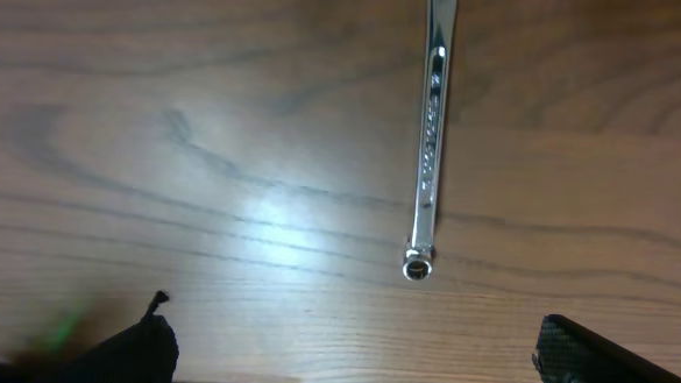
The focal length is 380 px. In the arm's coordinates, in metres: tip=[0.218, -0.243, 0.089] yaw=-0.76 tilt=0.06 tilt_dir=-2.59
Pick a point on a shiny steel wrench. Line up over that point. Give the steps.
Shiny steel wrench: pixel (421, 254)
Going straight down, the gripper lands at: (356, 184)
Error right in the image ≈ 0.034 m
Error up in the image ≈ -0.036 m
Image right, in the arm's axes = (cos(yaw), sin(yaw)) = (cos(-0.76), sin(-0.76)) = (0.725, -0.689)
Image up, in the arm's axes = (-sin(yaw), cos(yaw)) = (0.689, 0.725)
Move = error right * image right + error up * image up = 0.034 * (0.725, -0.689) + (-0.036) * (0.689, 0.725) = (0.000, -0.050) m
New position = tip + move = (0.218, -0.243) + (0.000, -0.050) = (0.218, -0.293) m
Distance to move = sqrt(0.000^2 + (-0.050)^2) = 0.050 m
Lined up to begin with (within 0.02 m)? 0.050 >= 0.02, so no
